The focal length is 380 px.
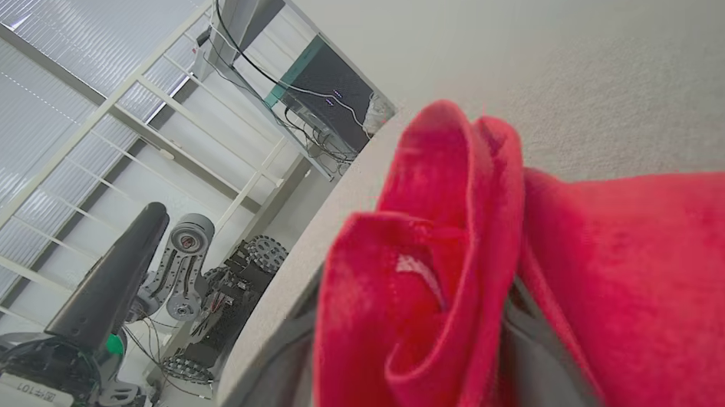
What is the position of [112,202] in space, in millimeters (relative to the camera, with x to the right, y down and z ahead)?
(-1457, 1, 2378)

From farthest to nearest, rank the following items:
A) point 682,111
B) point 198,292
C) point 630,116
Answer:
point 198,292, point 630,116, point 682,111

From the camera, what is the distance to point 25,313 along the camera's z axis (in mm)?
2305

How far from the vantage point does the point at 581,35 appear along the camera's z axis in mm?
290

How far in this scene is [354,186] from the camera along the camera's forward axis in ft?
1.648

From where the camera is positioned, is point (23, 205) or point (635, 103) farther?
point (23, 205)

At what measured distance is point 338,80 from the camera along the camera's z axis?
5.156 ft

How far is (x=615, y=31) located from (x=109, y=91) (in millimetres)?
2661

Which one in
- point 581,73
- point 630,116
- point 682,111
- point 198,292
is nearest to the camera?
point 682,111

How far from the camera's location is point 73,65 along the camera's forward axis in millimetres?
2260

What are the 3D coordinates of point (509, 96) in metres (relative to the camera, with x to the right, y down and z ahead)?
(0.121, -0.089, 0.306)

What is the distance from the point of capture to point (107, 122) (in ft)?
7.601

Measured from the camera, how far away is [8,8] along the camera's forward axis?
212.5cm

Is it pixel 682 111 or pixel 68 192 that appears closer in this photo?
pixel 682 111

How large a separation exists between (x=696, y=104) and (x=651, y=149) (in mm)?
27

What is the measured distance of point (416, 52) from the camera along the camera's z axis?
2.871 ft

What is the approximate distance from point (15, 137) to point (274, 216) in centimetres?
139.6

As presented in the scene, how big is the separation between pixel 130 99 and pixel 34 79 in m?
0.452

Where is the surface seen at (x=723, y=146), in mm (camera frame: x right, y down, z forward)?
(134, -22, 125)

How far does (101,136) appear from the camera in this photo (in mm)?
2321

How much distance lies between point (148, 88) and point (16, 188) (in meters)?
0.887

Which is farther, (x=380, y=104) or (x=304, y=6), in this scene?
(x=380, y=104)
